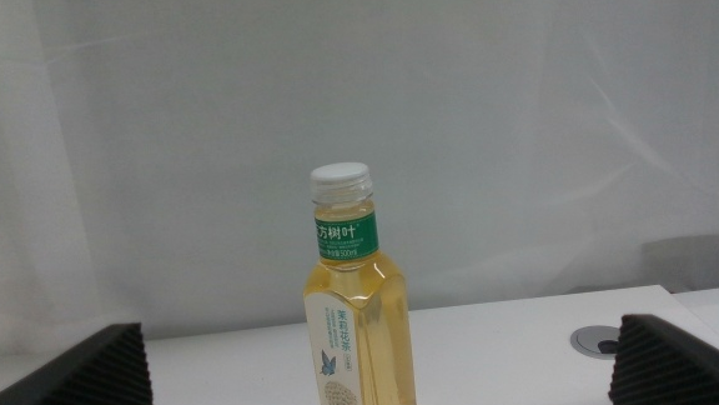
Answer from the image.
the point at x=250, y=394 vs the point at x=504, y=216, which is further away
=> point at x=504, y=216
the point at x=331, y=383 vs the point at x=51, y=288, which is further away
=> point at x=51, y=288
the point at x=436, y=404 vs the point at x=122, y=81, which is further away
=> point at x=122, y=81
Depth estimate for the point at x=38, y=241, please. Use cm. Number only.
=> 58.3
